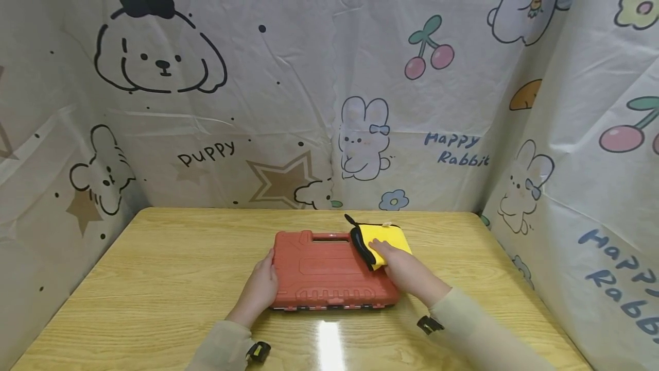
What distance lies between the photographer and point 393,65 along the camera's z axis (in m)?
0.55

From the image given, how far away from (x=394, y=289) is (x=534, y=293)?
0.36m

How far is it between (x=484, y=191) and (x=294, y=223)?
590mm

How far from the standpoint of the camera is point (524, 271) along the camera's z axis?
62.6cm

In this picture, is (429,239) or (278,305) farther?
(429,239)

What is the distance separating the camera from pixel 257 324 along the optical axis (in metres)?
0.49

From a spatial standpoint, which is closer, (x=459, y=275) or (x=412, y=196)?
(x=459, y=275)

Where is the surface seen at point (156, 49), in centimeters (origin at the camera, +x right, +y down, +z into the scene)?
(-33.9, -28.7, 48.5)

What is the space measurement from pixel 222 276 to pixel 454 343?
47.1 centimetres

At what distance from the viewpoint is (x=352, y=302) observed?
1.655 ft

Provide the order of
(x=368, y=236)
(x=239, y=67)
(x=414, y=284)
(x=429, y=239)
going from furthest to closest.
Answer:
(x=429, y=239) > (x=368, y=236) > (x=239, y=67) > (x=414, y=284)

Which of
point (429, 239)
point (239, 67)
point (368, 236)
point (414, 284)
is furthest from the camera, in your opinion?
point (429, 239)

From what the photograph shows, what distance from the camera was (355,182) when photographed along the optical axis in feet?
2.43

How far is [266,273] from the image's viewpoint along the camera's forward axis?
19.24 inches

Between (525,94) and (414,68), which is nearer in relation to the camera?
(414,68)

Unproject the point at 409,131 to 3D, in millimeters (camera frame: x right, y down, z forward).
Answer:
(191, -157, 665)

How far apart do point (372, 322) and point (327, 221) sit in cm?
29.9

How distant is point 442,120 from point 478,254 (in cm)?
40.5

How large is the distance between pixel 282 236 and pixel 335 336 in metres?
0.25

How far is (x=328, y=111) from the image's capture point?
1.874 ft

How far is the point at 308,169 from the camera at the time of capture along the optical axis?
0.68 meters

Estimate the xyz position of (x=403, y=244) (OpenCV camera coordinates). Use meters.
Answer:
(0.163, 0.156, 0.615)

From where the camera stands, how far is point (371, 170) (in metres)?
0.72
